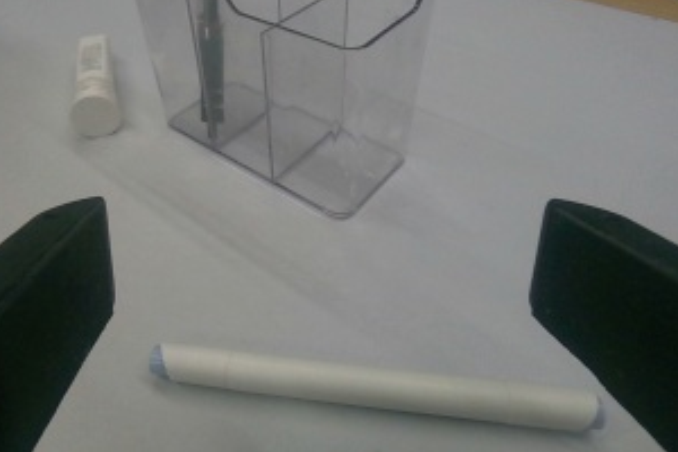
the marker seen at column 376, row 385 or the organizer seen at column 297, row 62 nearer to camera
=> That would be the marker.
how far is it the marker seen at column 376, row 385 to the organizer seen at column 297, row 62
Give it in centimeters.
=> Around 12 centimeters.
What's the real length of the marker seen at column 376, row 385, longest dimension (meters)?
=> Somewhere around 0.14 meters.
